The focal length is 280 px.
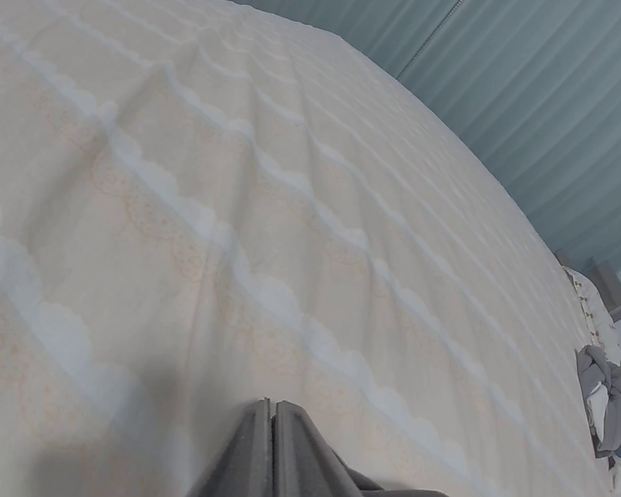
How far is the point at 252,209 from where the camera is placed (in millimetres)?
147

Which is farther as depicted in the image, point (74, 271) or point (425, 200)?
point (425, 200)

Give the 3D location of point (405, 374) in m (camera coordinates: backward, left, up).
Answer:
(-0.143, -0.054, -0.069)

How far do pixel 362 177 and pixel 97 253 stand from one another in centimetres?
21.2

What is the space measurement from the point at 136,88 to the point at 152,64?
49mm

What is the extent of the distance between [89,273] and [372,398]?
134 mm

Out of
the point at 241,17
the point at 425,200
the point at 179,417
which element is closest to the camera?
the point at 179,417

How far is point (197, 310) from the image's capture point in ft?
0.325

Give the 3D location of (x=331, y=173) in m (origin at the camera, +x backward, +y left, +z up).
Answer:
(-0.216, -0.017, 0.059)

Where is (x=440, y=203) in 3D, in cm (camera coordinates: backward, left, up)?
(-33.4, -16.3, 5.6)

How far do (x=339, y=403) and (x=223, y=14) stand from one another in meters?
0.566

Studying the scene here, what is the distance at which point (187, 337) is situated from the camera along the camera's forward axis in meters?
0.091

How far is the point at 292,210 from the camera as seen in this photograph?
165mm

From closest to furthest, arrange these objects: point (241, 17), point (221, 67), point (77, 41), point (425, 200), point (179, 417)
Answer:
point (179, 417) < point (77, 41) < point (221, 67) < point (425, 200) < point (241, 17)

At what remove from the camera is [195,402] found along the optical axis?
80 mm

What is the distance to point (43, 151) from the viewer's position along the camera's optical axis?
90mm

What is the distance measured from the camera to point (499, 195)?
77.6 cm

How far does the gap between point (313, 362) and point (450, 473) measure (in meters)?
0.111

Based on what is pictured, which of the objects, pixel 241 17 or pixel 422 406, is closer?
pixel 422 406

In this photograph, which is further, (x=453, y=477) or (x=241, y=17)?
(x=241, y=17)

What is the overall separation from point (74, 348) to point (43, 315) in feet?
0.052

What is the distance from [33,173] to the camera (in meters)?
0.083

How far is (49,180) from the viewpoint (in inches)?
3.40
